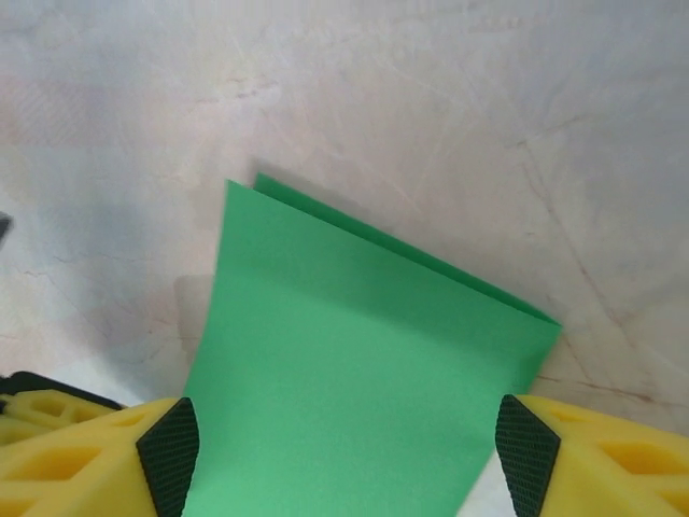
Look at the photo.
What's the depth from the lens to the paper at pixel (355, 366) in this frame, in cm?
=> roughly 12.3 centimetres
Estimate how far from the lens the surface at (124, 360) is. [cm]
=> roughly 19.9 centimetres
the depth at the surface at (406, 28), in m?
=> roughly 0.097 metres
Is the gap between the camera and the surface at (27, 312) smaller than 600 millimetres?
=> yes
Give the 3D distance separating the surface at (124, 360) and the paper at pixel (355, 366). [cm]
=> roughly 13.2 centimetres
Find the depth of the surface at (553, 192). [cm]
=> roughly 8.7 centimetres
